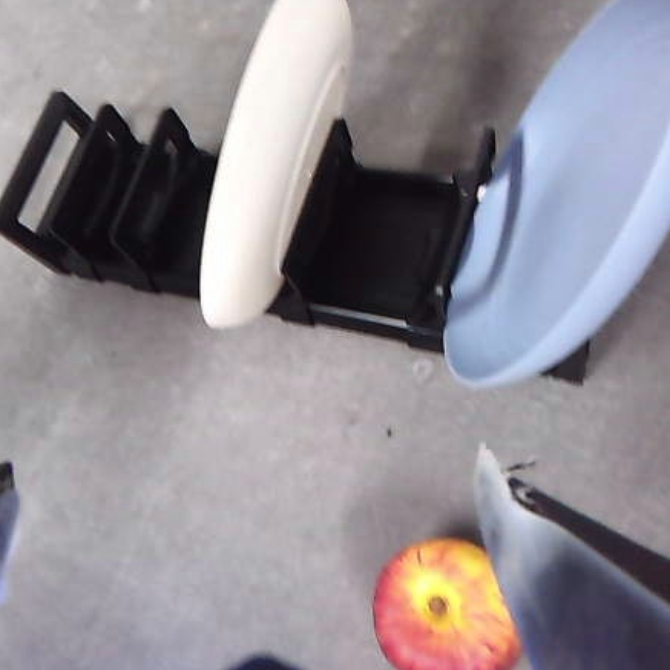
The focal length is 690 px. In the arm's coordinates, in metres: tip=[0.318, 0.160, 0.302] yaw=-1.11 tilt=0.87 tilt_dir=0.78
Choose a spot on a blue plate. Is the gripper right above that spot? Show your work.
Blue plate: at (586, 184)
Spot straight below the gripper: (417, 600)
Error right in the image ≈ 0.105 m
Error up in the image ≈ 0.190 m
Image right, in the arm's axes = (cos(yaw), sin(yaw)) = (cos(-1.11), sin(-1.11)) = (0.445, -0.896)
Image up, in the arm's axes = (-sin(yaw), cos(yaw)) = (0.896, 0.445)
Move = error right · image right + error up · image up = 0.105 · (0.445, -0.896) + 0.190 · (0.896, 0.445) = (0.217, -0.010) m
Goal = tip + move = (0.318, 0.160) + (0.217, -0.010) = (0.535, 0.150) m
Length of the move = √(0.217² + (-0.010)²) = 0.217 m
Lined up (within 0.02 m)? 0.217 ≥ 0.02, so no
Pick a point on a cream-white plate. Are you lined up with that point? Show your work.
Cream-white plate: at (275, 154)
Spot straight below the gripper: (417, 600)
Error right in the image ≈ -0.029 m
Error up in the image ≈ 0.175 m
Image right, in the arm's axes = (cos(yaw), sin(yaw)) = (cos(-1.11), sin(-1.11)) = (0.445, -0.896)
Image up, in the arm's axes = (-sin(yaw), cos(yaw)) = (0.896, 0.445)
Move = error right · image right + error up · image up = -0.029 · (0.445, -0.896) + 0.175 · (0.896, 0.445) = (0.144, 0.104) m
Goal = tip + move = (0.318, 0.160) + (0.144, 0.104) = (0.462, 0.264) m
Length of the move = √(0.144² + 0.104²) = 0.178 m
Lined up (within 0.02 m)? 0.178 ≥ 0.02, so no
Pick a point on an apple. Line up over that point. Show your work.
Apple: at (443, 615)
Spot straight below the gripper: (417, 600)
Error right in the image ≈ 0.011 m
Error up in the image ≈ -0.007 m
Image right, in the arm's axes = (cos(yaw), sin(yaw)) = (cos(-1.11), sin(-1.11)) = (0.445, -0.896)
Image up, in the arm's axes = (-sin(yaw), cos(yaw)) = (0.896, 0.445)
Move = error right · image right + error up · image up = 0.011 · (0.445, -0.896) + (-0.007) · (0.896, 0.445) = (-0.001, -0.013) m
Goal = tip + move = (0.318, 0.160) + (-0.001, -0.013) = (0.317, 0.147) m
Length of the move = √((-0.001)² + (-0.013)²) = 0.013 m
Lined up already (within 0.02 m)? 0.013 < 0.02, so yes
